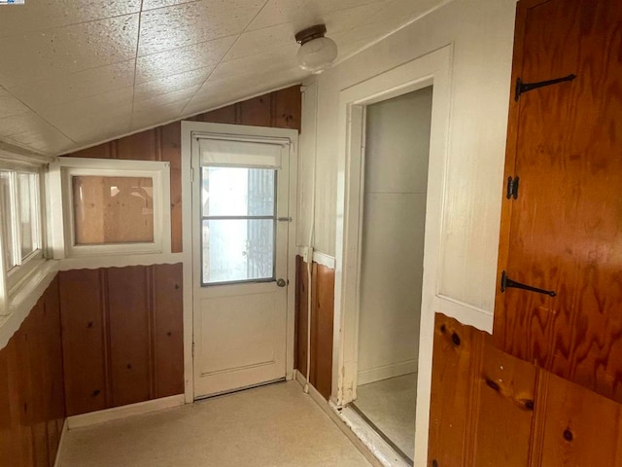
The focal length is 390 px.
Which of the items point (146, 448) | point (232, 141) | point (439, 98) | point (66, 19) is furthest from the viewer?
point (232, 141)

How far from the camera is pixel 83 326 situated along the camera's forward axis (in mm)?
2533

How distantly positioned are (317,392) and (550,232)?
7.31 feet

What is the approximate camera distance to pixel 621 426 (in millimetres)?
1098

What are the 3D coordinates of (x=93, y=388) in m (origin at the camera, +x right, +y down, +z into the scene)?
(-1.44, 1.03, 2.59)

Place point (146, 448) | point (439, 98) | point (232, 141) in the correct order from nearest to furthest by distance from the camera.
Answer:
point (439, 98) → point (146, 448) → point (232, 141)

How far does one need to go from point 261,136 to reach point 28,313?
1.82m

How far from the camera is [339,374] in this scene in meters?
2.58

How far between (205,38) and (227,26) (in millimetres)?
65

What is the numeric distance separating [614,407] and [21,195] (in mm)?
2608

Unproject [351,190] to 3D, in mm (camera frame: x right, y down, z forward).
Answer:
(248, -266, 2406)

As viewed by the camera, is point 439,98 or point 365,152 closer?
point 439,98

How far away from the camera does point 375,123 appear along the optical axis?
2582 mm

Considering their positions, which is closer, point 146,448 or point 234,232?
point 146,448

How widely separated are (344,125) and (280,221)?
3.07ft

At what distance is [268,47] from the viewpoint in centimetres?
143

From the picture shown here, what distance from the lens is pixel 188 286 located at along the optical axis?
9.12 feet

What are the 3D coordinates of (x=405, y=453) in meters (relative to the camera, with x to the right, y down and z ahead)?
(0.53, 1.22, 2.18)

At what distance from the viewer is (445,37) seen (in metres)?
1.62

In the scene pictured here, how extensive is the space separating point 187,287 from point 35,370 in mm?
1147

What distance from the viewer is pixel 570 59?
1.00 meters

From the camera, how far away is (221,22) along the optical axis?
954 millimetres

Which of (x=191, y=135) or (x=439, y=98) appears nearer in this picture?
(x=439, y=98)
